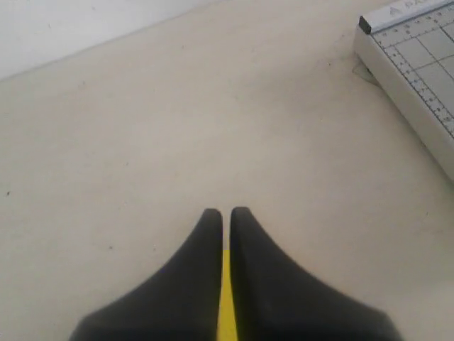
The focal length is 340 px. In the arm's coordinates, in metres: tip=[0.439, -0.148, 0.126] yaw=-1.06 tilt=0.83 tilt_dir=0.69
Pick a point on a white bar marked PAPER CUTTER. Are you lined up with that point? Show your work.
White bar marked PAPER CUTTER: pixel (404, 39)
Going straight down, the gripper lands at: (253, 284)
Gap right in the image ≈ 0.134 m
Gap up in the image ≈ 0.193 m
Image right, in the arm's axes = (cos(yaw), sin(yaw)) = (cos(-1.06), sin(-1.06)) = (0.489, -0.872)
Image up, in the arm's axes = (-sin(yaw), cos(yaw)) = (0.872, 0.489)
Move = gap right × image right + gap up × image up = 0.134 × (0.489, -0.872) + 0.193 × (0.872, 0.489) = (0.234, -0.022) m
Target = tip + move = (0.439, -0.148) + (0.234, -0.022) = (0.673, -0.170) m
Distance to move = √(0.234² + (-0.022)²) = 0.235 m
Lined up (within 0.02 m)? 0.235 ≥ 0.02, so no
